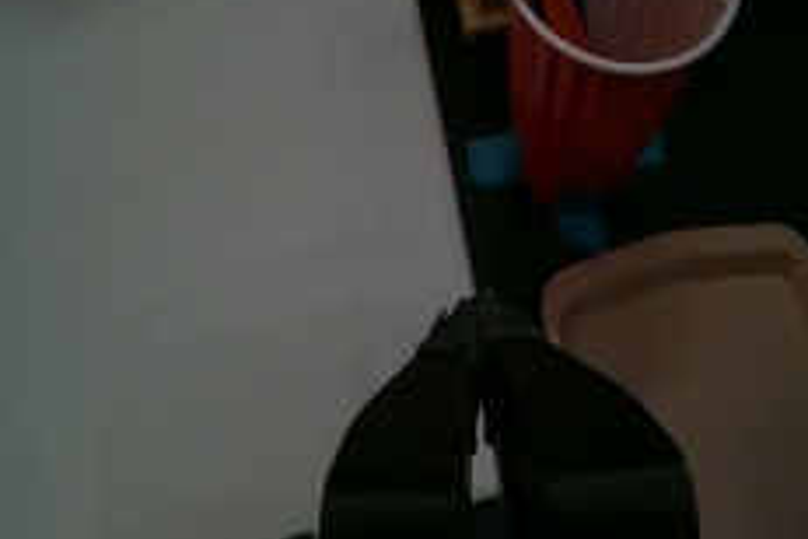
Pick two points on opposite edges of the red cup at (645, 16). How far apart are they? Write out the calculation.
Physical span ≈ 8.5 cm
Edge pixels: (508, 30), (738, 8)
Apparent span = sqrt((738 - 508)^2 + (30 - 8)^2) = 231 px
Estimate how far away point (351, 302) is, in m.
0.268
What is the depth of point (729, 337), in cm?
25.9
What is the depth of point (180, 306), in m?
0.268
